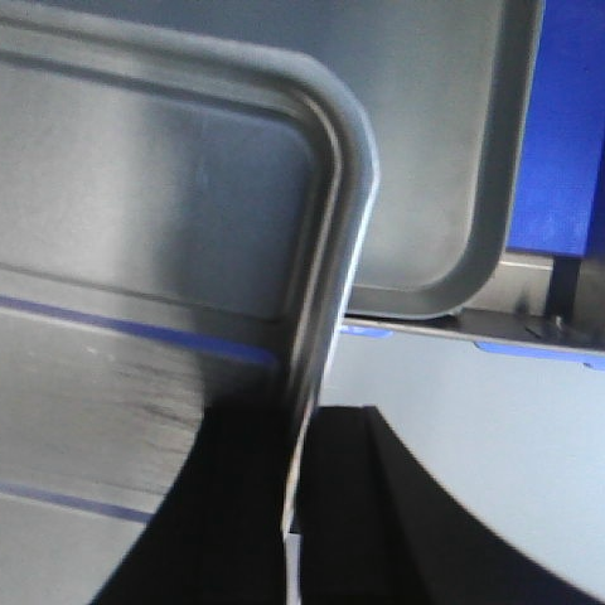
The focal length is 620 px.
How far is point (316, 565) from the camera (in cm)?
7.3
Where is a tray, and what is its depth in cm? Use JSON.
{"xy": [125, 208], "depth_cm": 11.5}
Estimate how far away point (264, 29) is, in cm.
25.8
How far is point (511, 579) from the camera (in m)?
0.062
